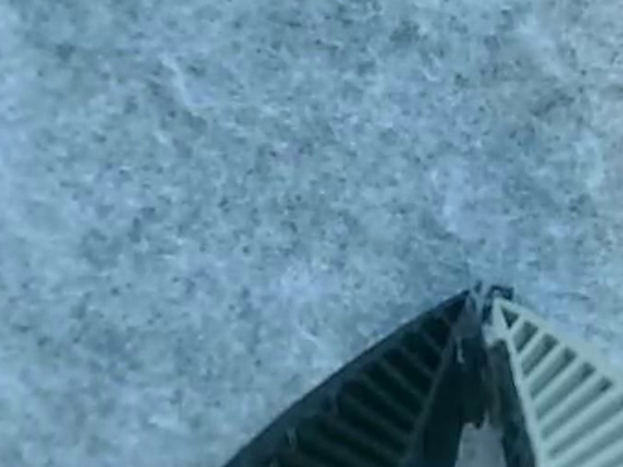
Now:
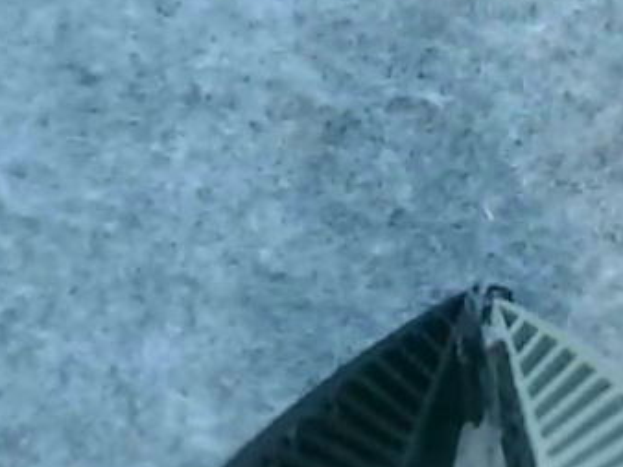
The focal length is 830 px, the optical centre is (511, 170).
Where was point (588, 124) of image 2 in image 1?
out of view
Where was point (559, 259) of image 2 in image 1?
out of view
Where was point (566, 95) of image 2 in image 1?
out of view
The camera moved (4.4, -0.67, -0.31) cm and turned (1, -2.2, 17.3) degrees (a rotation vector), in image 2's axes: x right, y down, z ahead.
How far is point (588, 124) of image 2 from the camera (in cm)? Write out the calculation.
Same point in image 1: out of view, so can't triangulate
Estimated depth ≈ 16.4 cm
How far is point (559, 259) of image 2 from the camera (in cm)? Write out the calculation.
Same point in image 1: out of view, so can't triangulate
Estimated depth ≈ 16.3 cm
